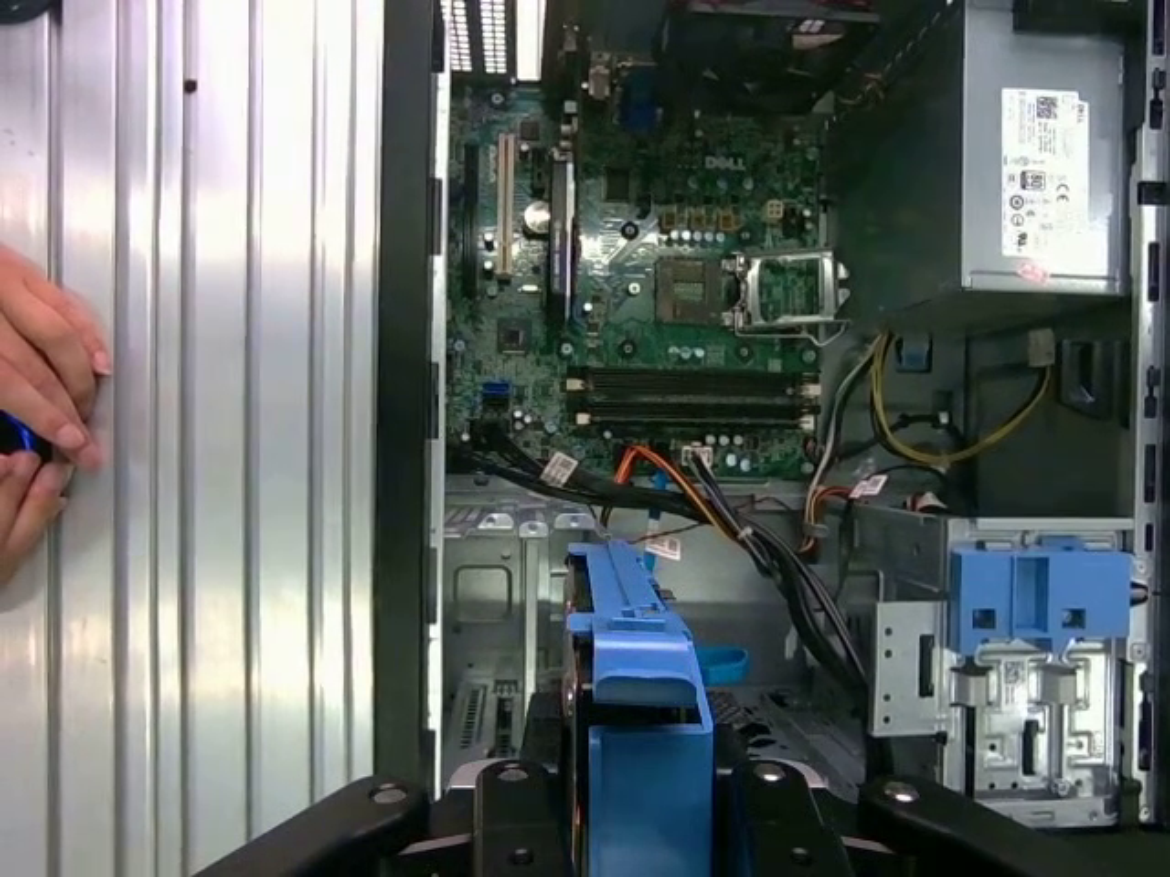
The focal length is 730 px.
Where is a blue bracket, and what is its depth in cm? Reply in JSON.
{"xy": [1050, 594], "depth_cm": 32.1}
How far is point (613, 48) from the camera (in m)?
0.41
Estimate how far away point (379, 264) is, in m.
0.29
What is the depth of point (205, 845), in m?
0.46
